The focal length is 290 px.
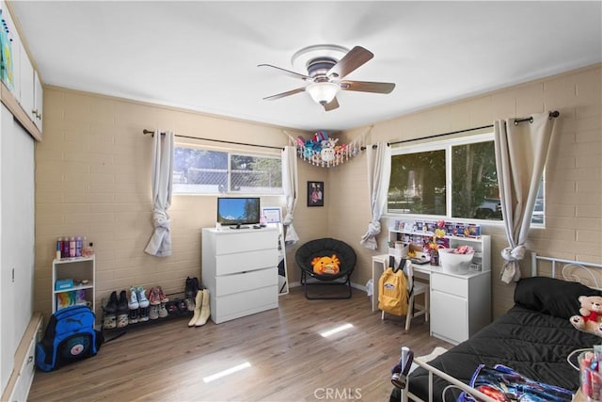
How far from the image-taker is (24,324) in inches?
94.8

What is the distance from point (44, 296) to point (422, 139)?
4543mm

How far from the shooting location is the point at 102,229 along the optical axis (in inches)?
126

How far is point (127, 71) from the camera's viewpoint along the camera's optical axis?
2588 mm

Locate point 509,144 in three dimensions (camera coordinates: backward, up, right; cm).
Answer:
(-284, 55, 203)

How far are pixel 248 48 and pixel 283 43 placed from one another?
0.91ft

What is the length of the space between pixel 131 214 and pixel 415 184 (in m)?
3.61

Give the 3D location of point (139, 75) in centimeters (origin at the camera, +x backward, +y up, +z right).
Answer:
(-269, 116, -149)

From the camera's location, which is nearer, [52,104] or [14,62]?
[14,62]

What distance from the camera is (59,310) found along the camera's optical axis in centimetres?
267

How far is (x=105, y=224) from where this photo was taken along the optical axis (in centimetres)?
321

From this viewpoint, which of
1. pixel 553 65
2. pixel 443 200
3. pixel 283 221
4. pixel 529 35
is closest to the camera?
pixel 529 35

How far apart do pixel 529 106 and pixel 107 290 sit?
4778 millimetres

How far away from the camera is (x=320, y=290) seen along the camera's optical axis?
456 cm

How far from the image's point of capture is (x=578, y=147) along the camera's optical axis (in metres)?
2.56

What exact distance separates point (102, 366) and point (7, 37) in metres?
2.52

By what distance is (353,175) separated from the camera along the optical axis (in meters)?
4.71

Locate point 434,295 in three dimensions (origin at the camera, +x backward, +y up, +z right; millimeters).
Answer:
(-3078, -995, 1408)

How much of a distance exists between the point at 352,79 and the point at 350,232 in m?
2.59

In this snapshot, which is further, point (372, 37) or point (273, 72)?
point (273, 72)

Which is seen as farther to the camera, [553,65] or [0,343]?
[553,65]

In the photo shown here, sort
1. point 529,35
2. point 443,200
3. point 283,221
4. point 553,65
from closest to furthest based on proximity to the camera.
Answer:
point 529,35
point 553,65
point 443,200
point 283,221

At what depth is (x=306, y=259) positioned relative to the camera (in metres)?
4.52
